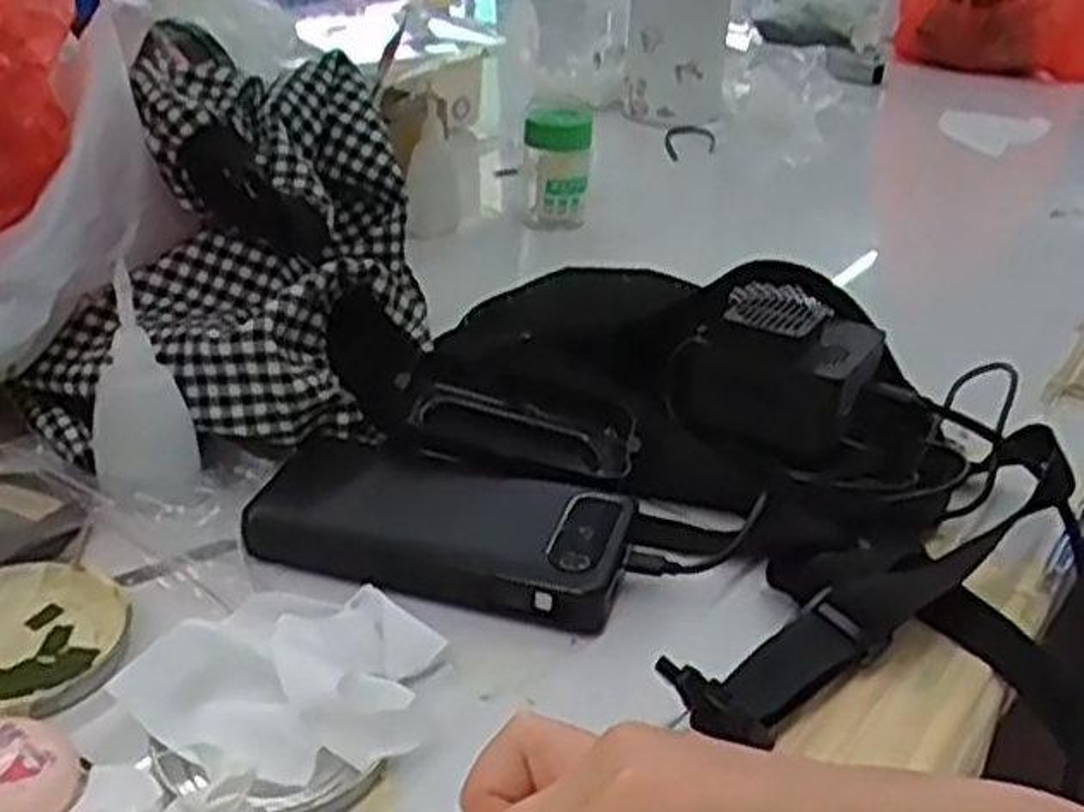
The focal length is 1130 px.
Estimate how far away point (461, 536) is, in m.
0.47
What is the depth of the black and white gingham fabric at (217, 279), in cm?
55.9
